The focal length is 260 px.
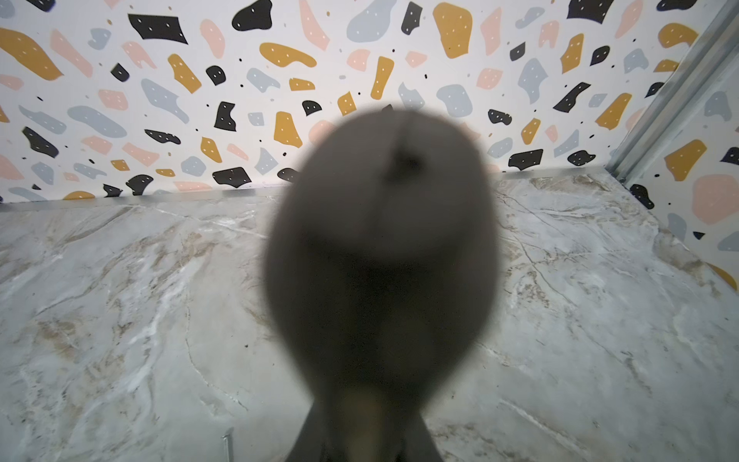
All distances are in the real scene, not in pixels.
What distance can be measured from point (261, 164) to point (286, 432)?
347 millimetres

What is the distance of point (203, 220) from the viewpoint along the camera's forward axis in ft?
1.236

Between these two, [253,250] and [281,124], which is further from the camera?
[281,124]

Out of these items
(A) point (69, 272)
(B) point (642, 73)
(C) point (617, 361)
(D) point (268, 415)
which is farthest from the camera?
(B) point (642, 73)

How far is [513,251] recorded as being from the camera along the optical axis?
0.330 metres

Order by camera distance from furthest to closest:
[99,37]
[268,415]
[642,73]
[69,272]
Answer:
1. [642,73]
2. [69,272]
3. [99,37]
4. [268,415]

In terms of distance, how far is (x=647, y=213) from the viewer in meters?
0.365

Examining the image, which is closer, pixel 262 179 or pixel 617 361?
pixel 617 361

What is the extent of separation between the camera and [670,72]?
363 mm

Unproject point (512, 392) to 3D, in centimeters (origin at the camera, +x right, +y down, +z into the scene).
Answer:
(13.3, 13.7, 23.3)

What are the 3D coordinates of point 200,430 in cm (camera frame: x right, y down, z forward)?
(-13.9, 15.9, 22.0)

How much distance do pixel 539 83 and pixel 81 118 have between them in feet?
2.079

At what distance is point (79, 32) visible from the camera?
0.291 m

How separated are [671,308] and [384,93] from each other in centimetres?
40.5

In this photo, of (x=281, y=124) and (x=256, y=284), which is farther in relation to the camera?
(x=281, y=124)

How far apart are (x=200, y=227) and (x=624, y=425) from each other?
0.500 meters

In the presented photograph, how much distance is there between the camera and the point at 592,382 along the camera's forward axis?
0.236 meters

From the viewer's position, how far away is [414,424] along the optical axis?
0.070 meters

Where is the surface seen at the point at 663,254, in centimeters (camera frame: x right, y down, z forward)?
(37.4, 2.9, 32.3)

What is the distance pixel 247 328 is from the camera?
0.903ft

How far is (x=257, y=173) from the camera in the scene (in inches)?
17.13

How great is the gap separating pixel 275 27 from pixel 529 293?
1.340 ft

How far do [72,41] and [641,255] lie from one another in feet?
2.346
